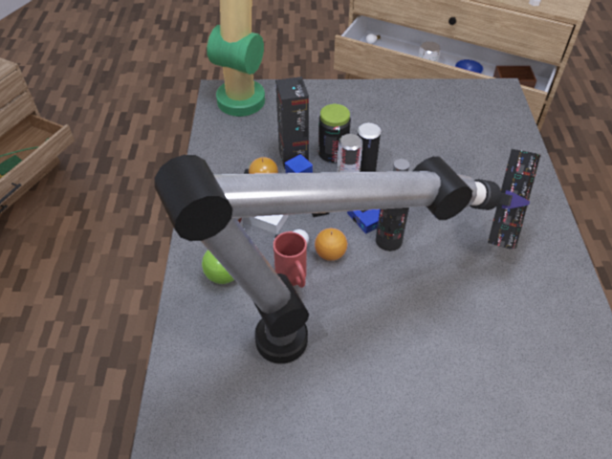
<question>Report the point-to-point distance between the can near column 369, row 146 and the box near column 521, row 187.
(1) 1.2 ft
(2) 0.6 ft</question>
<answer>(1) 1.2 ft</answer>
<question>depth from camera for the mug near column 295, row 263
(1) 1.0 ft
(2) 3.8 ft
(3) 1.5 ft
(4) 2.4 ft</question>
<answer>(2) 3.8 ft</answer>
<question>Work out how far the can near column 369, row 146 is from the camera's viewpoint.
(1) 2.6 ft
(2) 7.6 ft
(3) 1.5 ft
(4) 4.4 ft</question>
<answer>(4) 4.4 ft</answer>
